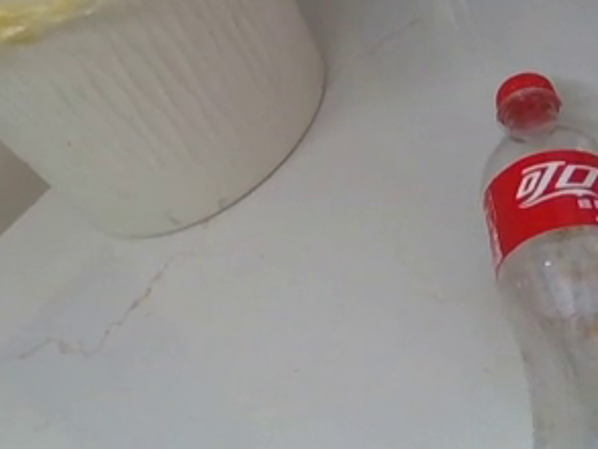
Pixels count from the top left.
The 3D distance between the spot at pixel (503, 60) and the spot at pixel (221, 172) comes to 19 cm.
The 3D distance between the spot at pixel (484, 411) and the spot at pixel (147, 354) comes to 21 cm.
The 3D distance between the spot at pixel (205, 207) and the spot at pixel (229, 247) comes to 4 cm.
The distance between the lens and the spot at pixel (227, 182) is 52 cm.
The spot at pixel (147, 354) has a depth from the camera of 48 cm.
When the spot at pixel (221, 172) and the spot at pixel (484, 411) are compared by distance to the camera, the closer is the spot at pixel (484, 411).
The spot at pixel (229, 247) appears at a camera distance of 51 cm.
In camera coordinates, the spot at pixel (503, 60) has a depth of 51 cm.
